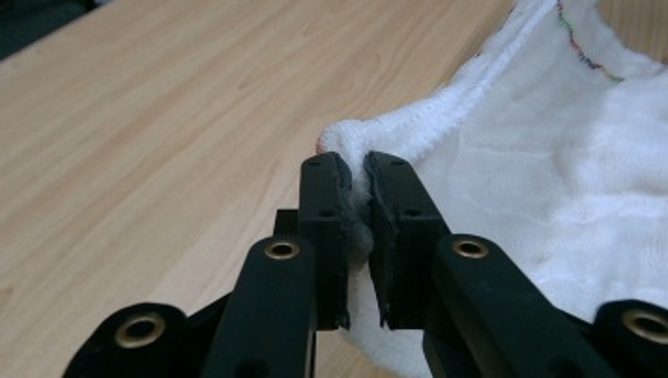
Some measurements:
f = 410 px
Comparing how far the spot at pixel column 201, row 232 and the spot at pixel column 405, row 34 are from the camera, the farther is the spot at pixel column 405, row 34.
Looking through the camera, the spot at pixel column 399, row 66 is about 29.0cm away.
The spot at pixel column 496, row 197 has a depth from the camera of 20.4cm.
